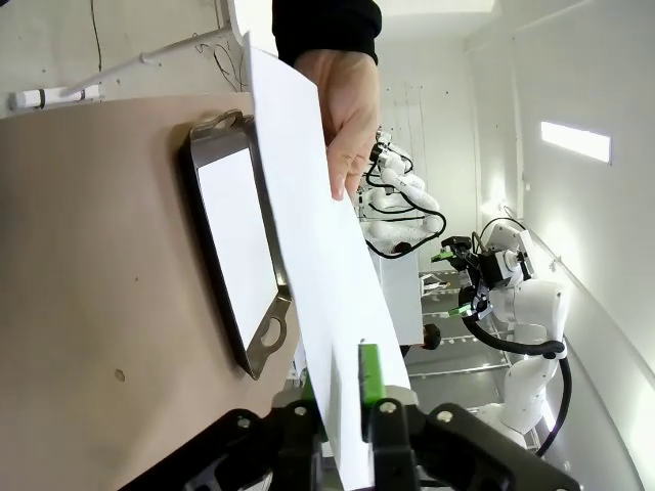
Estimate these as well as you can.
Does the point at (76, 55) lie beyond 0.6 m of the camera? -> Yes.
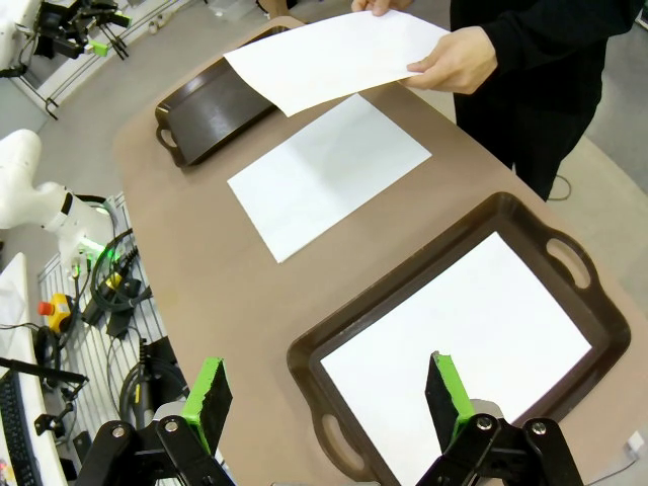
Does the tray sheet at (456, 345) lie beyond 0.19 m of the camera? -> Yes.
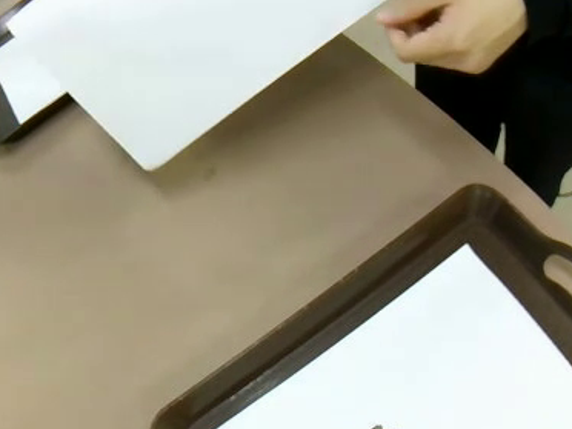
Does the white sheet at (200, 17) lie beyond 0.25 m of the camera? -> Yes.
